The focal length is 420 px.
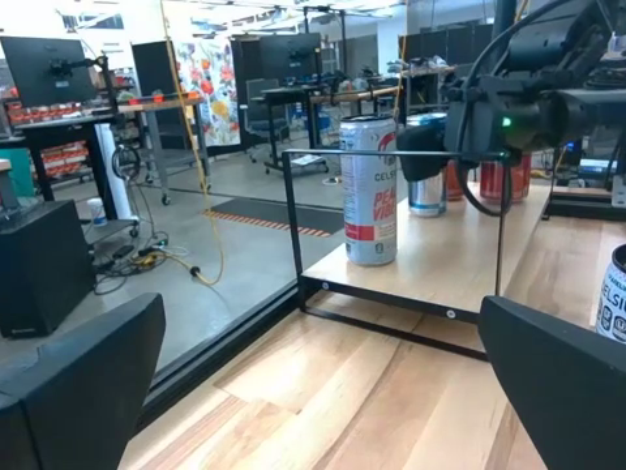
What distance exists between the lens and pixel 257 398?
34.3 cm

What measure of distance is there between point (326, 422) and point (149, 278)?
2.422 metres

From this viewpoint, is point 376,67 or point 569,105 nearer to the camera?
point 569,105

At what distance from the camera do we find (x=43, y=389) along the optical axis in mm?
58

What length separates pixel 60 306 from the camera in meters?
2.051

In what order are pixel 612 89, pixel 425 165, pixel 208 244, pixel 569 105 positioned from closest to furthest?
pixel 569 105 < pixel 425 165 < pixel 612 89 < pixel 208 244

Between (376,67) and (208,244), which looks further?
(376,67)

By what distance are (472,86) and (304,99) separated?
169.21 inches

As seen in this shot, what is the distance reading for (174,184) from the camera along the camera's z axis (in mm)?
4886

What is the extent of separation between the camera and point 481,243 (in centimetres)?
49.7

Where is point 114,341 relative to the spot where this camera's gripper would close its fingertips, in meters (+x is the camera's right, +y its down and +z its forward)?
(-0.041, 0.000, -0.032)

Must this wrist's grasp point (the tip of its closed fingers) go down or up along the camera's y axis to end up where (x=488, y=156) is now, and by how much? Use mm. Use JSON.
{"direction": "up", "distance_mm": 91}

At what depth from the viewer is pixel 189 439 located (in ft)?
1.002

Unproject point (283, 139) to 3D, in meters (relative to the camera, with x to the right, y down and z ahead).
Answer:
(-0.388, -1.227, 5.411)

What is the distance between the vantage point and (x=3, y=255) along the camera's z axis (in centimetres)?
173.2

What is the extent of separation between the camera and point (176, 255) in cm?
278.7

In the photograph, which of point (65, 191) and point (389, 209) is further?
point (65, 191)

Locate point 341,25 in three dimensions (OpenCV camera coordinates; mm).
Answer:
(272, -2100, 4265)

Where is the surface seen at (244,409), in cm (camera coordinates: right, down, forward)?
(-5.5, 13.9, 33.2)

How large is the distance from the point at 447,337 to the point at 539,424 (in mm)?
331

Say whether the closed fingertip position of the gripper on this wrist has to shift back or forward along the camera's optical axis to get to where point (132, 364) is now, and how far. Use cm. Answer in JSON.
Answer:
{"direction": "back", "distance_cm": 2.5}

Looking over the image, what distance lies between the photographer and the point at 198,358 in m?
0.377

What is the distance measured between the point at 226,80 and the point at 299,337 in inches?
204.39

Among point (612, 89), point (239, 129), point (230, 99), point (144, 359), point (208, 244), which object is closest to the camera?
point (144, 359)

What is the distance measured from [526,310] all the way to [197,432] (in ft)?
0.933

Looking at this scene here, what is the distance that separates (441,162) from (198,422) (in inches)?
14.52

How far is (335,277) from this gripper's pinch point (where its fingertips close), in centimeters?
33.6
